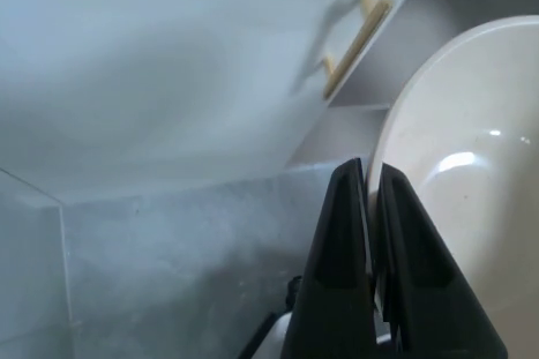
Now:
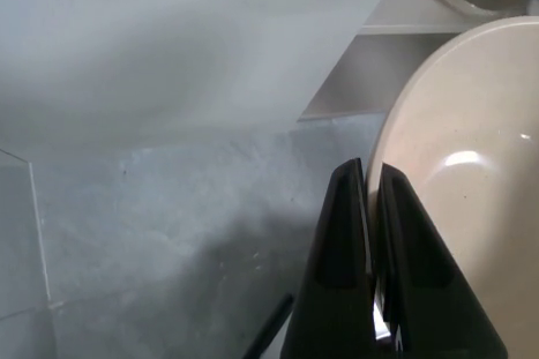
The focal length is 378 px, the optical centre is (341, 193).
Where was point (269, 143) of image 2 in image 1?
[260, 186]
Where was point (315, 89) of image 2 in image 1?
[294, 149]
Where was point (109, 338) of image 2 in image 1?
[118, 353]
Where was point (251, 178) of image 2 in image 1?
[243, 215]
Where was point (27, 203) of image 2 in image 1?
[57, 237]
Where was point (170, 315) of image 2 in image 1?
[171, 334]
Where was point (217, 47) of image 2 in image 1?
[217, 129]
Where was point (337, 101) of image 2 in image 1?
[317, 151]
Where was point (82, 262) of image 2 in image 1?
[99, 287]
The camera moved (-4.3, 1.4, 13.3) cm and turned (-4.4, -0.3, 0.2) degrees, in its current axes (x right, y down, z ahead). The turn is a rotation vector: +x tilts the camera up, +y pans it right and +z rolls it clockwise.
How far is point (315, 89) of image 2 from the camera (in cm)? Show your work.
Same point in image 1: (294, 149)
Lens distortion: small
With the camera's turn undone = (294, 149) rotated by (4.4, 0.3, -0.2) degrees = (295, 119)
Parallax in y = 119 − 89 = 30 px
Pixels from centre = 119 − 193 = -74 px
Depth = (focal length × move down − pixels from centre × move ahead) ÷ parallax = (378 × 1.4 − (-74) × 13.3) ÷ 30 = (529.2 − (-984.2)) ÷ 30 = 1513.4 ÷ 30 = 50.4 cm
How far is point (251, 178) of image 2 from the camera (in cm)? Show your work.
Same point in image 1: (243, 215)
Lens distortion: small
With the camera's turn undone = (243, 215) rotated by (4.4, 0.3, -0.2) degrees = (245, 186)
Parallax in y = 186 − 178 = 8 px, too small to triangulate
Depth ≈ 74.5 cm
